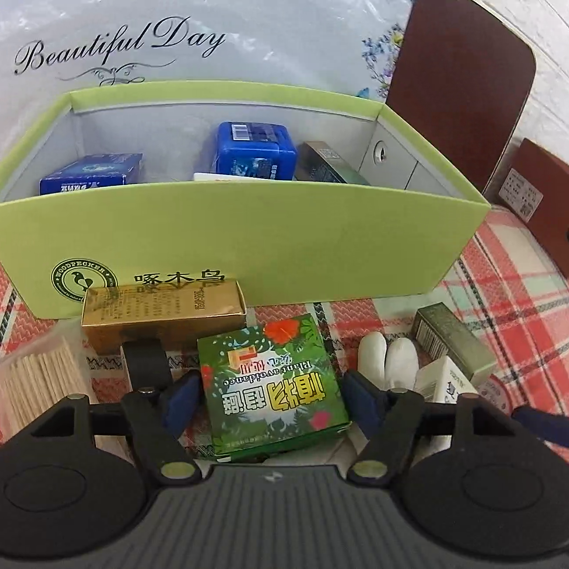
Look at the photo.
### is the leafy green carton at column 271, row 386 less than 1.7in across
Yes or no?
no

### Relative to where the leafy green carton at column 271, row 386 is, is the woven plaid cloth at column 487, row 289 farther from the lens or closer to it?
farther

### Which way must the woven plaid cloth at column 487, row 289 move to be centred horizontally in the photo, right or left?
left

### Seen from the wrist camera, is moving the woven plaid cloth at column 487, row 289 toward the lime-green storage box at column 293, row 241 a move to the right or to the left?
left

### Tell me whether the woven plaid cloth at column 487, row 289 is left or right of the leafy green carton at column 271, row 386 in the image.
right

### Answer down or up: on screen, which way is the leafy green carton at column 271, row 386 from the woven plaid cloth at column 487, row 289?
down

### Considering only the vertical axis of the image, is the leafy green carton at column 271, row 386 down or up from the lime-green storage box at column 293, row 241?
down

